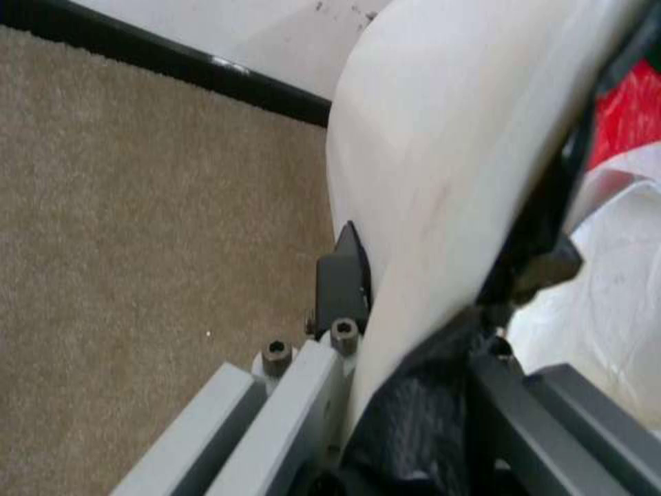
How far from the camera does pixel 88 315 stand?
0.37 metres

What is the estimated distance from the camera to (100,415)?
36.2 centimetres

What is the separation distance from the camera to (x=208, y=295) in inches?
17.77

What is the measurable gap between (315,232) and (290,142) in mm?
126

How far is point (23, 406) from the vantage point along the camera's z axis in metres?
0.33

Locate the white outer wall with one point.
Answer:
(441, 173)

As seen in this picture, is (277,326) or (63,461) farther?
(277,326)

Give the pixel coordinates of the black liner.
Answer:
(413, 428)

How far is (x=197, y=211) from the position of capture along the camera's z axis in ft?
1.54

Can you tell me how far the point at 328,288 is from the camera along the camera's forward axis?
108mm

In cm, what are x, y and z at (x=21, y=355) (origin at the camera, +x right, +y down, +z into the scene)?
(-31.3, 8.2, 33.7)

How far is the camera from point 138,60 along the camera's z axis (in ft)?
1.50

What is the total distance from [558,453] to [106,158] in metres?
0.50

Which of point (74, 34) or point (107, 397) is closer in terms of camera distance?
point (107, 397)

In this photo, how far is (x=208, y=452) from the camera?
6.7 cm

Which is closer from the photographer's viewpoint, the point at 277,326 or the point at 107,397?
the point at 107,397

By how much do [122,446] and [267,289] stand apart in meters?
0.22

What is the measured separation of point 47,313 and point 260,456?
41.1 centimetres

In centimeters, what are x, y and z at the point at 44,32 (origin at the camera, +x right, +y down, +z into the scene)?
(-34.9, -19.8, 40.8)
